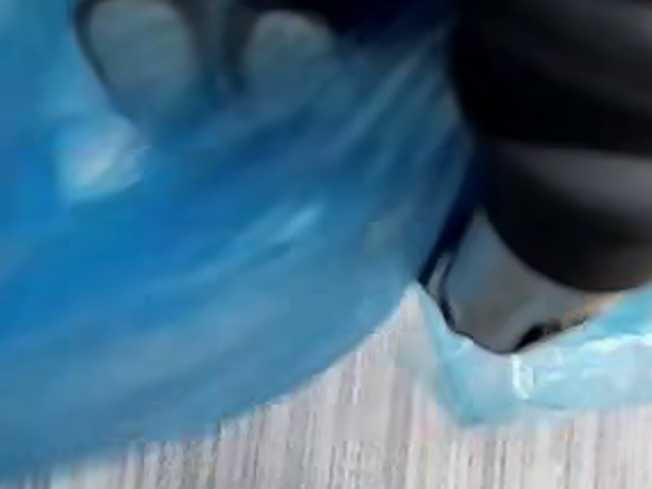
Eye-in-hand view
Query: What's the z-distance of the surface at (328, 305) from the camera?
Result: 11.3cm.
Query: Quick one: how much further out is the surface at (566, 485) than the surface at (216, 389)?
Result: 60.9cm.
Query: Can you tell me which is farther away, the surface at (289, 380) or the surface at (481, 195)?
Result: The surface at (289, 380).
